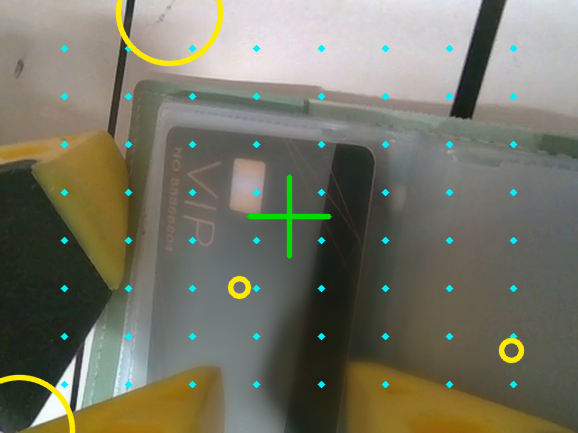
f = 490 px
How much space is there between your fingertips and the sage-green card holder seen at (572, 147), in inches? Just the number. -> 2.5
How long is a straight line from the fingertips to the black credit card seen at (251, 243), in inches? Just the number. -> 1.2
